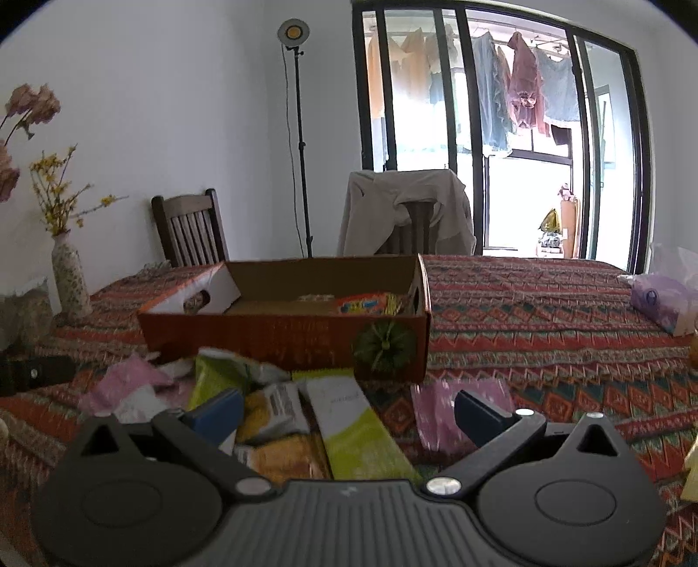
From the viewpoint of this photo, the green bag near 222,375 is 24.8 cm away.
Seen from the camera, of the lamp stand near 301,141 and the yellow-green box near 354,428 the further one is the lamp stand.
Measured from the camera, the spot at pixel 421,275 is 38.2 cm away.
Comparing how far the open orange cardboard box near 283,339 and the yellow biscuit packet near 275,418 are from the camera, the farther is the open orange cardboard box.
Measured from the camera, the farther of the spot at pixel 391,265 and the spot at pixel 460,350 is the spot at pixel 391,265.
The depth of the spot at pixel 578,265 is 65.3 cm.
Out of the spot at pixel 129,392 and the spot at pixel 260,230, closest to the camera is the spot at pixel 129,392.
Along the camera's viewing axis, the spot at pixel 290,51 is 144.4 cm out.
